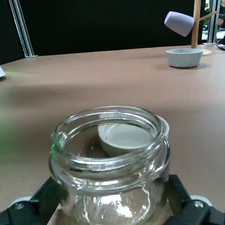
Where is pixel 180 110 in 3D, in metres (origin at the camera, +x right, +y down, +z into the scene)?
(0.112, -0.004, 0.290)

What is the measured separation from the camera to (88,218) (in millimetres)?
119

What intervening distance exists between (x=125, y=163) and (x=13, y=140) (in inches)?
7.86

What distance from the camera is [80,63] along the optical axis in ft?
2.682

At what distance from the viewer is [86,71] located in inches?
25.16

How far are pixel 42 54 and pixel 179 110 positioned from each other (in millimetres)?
1110

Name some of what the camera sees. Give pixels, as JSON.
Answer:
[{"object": "bottle", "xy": [111, 157]}]

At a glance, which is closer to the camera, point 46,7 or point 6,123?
point 6,123

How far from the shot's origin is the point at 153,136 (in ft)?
0.524

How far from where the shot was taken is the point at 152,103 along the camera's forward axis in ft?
1.077

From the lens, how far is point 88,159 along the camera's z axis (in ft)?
0.391

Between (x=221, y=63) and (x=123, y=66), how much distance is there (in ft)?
1.104

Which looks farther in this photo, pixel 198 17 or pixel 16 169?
pixel 198 17

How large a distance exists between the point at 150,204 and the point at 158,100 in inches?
9.43

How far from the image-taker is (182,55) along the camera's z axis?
1.758ft

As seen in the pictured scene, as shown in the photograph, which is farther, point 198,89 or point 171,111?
point 198,89

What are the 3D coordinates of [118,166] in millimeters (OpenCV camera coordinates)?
(4, 34, 115)

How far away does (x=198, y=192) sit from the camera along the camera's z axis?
0.476 ft
